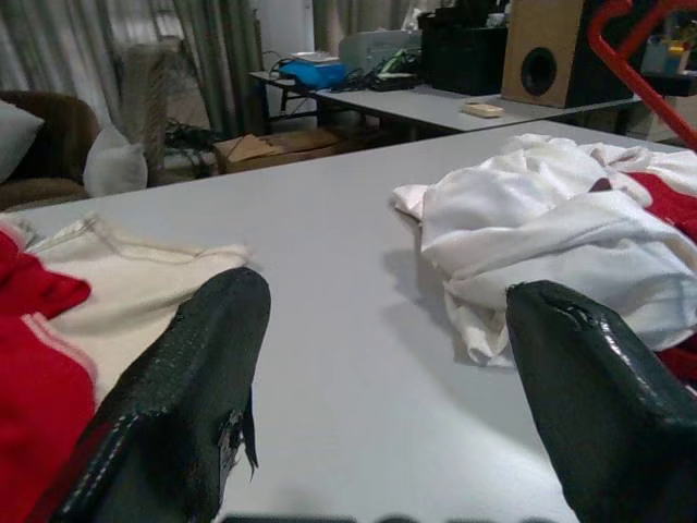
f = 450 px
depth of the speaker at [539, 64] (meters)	1.072
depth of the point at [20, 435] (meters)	0.221
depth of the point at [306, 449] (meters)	0.254
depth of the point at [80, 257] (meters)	0.453
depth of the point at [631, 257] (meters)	0.253
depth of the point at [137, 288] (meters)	0.398
